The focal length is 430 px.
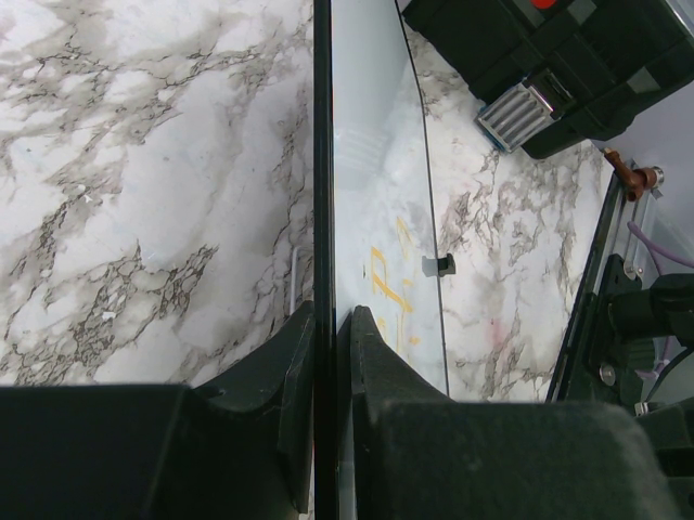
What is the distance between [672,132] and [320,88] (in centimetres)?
74.9

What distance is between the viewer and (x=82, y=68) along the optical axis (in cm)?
32.2

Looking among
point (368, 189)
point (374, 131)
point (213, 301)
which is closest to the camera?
point (368, 189)

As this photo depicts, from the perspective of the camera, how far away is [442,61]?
0.55m

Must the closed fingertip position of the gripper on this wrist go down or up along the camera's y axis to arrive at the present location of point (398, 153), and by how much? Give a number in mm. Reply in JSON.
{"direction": "up", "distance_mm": 90}

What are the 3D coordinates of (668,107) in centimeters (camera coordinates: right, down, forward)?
(48.8, -24.1, 64.3)

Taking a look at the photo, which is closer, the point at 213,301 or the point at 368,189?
the point at 368,189

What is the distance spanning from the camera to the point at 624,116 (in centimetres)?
47.7

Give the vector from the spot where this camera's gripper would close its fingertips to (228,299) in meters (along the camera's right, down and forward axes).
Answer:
(-0.088, 0.008, 0.182)

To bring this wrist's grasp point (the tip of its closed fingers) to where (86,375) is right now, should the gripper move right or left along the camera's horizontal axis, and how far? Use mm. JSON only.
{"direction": "left", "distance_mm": 165}

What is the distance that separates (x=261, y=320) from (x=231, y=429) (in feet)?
0.99

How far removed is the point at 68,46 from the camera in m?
0.32

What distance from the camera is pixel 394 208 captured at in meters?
0.24

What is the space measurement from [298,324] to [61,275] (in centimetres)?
23.8

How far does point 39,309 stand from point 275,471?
0.28 m

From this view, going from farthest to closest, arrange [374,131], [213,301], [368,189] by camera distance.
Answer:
[213,301] > [374,131] > [368,189]

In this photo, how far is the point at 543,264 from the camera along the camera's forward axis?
539mm

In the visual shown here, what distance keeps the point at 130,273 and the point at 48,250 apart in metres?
0.05

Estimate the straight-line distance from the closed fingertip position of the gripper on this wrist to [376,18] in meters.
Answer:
0.19

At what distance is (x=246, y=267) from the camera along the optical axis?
0.34 metres

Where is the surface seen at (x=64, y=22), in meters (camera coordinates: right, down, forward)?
(-0.220, -0.187, 0.324)

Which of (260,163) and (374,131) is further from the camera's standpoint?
(260,163)

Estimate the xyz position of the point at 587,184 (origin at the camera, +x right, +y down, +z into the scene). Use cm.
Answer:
(36.3, -12.3, 64.4)

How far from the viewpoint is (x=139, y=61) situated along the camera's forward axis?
1.132 ft

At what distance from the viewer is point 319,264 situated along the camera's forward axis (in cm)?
13.1

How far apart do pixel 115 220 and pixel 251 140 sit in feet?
0.44

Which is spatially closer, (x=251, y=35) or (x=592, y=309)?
(x=251, y=35)
